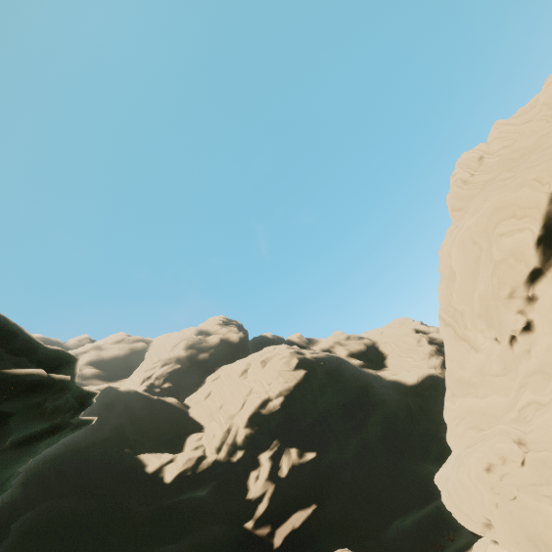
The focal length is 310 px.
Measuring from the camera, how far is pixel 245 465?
46.1m

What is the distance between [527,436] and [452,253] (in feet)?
50.8

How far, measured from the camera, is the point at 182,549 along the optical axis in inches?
1349

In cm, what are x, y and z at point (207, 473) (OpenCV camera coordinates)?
(-970, 2801, 4448)

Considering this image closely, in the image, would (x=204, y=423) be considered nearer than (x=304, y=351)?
Yes

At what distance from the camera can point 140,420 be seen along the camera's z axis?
55282mm

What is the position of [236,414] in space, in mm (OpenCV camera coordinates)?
(-6273, 22287, 50261)

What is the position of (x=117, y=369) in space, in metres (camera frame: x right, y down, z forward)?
(-38.46, 22.96, 77.82)

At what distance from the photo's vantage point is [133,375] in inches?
2790

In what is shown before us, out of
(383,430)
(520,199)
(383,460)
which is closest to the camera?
(520,199)

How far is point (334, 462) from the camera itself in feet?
152

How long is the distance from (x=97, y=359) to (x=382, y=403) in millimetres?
66460

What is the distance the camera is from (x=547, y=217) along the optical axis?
71.0 feet

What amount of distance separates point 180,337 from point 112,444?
99.7 ft

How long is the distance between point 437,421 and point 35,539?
210 ft

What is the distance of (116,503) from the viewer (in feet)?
131

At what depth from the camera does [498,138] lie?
3825 centimetres

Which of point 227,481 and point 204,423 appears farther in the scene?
point 204,423

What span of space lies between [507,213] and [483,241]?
9.02 ft

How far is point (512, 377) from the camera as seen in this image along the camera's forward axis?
2372cm

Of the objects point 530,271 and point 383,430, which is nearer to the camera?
point 530,271

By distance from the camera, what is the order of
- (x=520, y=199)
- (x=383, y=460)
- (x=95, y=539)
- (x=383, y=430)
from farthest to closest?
(x=383, y=430)
(x=383, y=460)
(x=95, y=539)
(x=520, y=199)

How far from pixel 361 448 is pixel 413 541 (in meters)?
12.9
